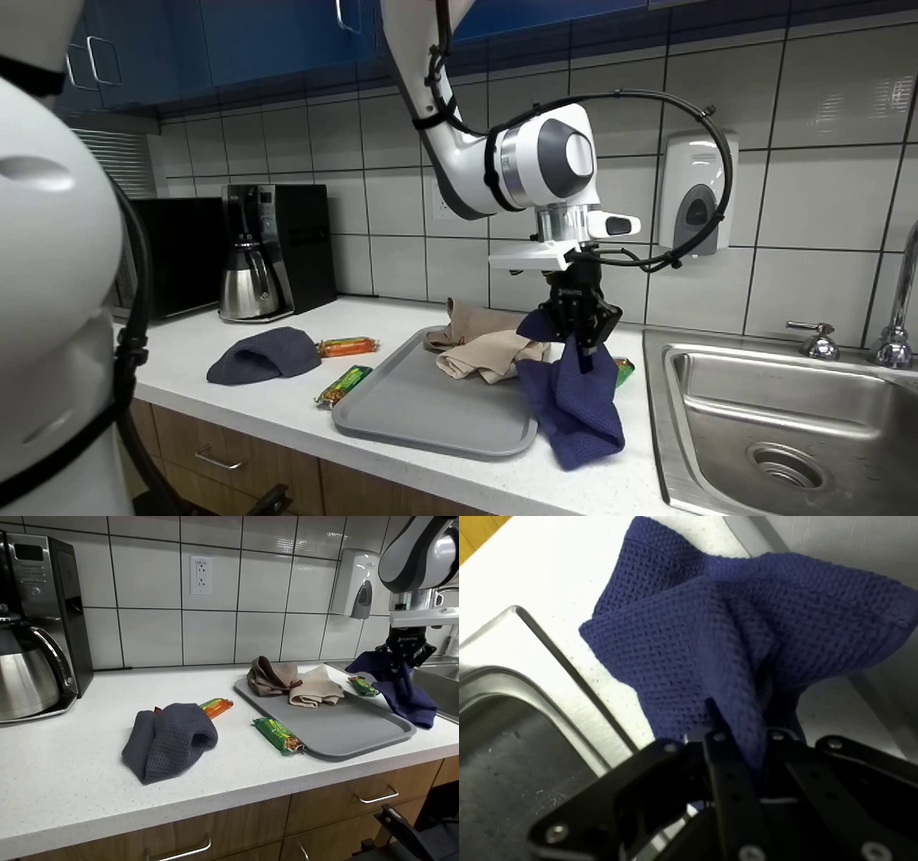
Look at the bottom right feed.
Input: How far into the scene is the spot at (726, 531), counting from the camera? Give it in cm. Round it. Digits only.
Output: 21
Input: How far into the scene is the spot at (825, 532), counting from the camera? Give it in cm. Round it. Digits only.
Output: 21
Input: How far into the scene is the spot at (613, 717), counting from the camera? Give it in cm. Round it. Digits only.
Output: 27
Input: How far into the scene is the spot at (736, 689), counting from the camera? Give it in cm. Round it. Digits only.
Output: 13
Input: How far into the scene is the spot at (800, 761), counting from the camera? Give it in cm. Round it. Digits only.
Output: 11
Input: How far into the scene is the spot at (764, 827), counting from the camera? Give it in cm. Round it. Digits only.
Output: 8
